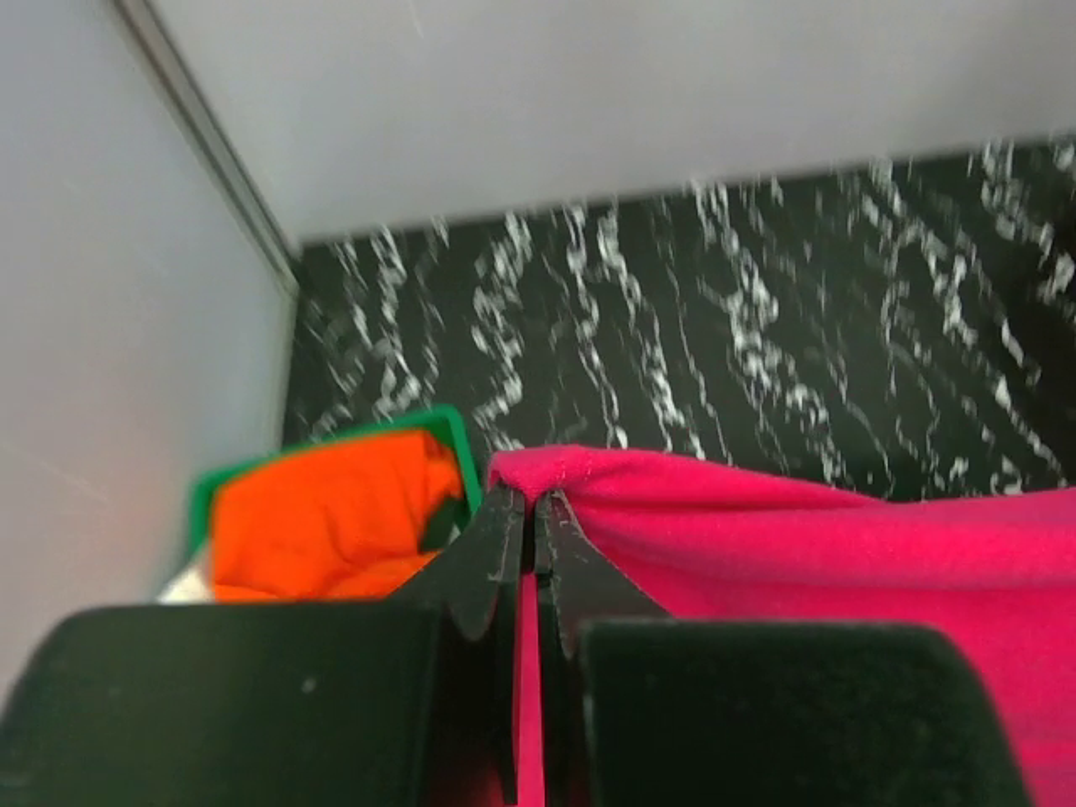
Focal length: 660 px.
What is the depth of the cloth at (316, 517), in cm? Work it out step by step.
Real size ≈ 18.1 cm
Edge pixels: (211, 523), (434, 511)
Size in the image = √((434 − 211)² + (523 − 511)²) = 223 px
Distance = focal length × real size / size in the image = 660 × 18.1 / 223 = 53.6 cm
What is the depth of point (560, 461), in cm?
14.6
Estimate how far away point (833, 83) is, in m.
0.71
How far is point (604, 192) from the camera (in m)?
0.80
